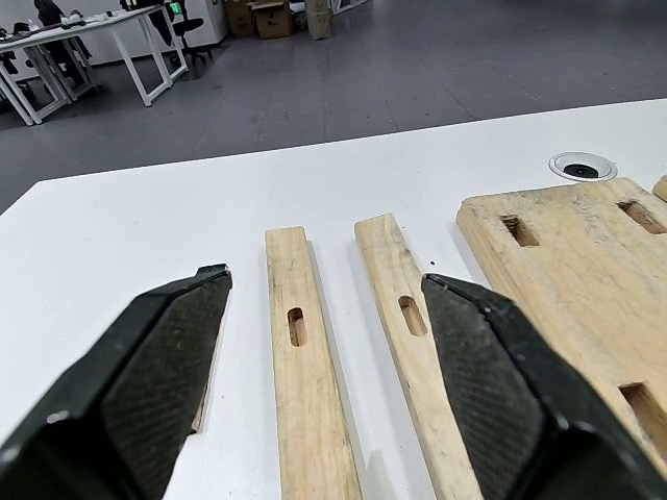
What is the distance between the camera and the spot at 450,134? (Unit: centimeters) 40.6 cm
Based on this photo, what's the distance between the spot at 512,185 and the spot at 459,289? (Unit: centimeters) 29.3 cm
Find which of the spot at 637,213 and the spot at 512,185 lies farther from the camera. the spot at 512,185
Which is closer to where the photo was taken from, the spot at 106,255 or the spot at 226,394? the spot at 226,394
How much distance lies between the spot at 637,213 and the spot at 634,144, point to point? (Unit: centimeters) 16.8 cm
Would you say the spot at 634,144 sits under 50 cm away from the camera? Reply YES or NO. YES
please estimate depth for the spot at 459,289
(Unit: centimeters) 7.8 cm
